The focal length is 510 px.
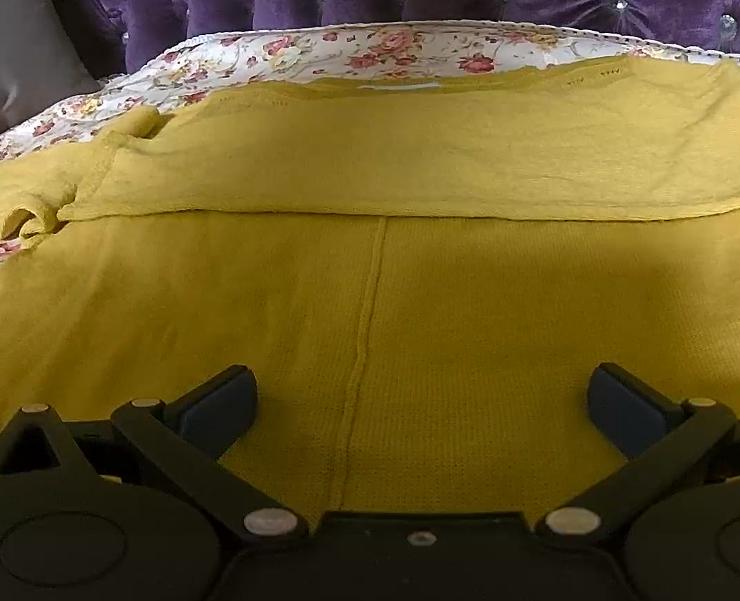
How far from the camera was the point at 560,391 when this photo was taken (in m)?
0.13

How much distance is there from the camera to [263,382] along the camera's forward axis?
14.7 cm

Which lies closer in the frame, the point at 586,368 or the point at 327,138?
the point at 586,368

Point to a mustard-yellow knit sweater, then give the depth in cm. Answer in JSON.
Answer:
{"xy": [454, 285], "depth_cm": 16.2}

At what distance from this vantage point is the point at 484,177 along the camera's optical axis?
201 mm

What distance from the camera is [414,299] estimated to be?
6.35 inches

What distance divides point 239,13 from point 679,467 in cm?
56.7

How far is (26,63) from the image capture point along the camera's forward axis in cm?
41.0

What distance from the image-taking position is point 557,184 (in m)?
0.19

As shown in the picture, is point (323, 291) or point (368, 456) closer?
point (368, 456)

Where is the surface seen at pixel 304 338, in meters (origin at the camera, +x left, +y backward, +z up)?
(0.020, -0.157, -0.012)

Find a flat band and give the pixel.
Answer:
(454, 148)

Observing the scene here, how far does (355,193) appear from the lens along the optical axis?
8.11 inches

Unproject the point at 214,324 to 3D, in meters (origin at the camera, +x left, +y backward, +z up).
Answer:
(0.053, -0.167, -0.009)

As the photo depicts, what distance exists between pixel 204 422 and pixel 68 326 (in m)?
0.11

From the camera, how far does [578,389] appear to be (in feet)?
0.42

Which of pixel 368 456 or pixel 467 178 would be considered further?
pixel 467 178

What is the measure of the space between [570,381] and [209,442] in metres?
0.09

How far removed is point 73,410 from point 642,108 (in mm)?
286
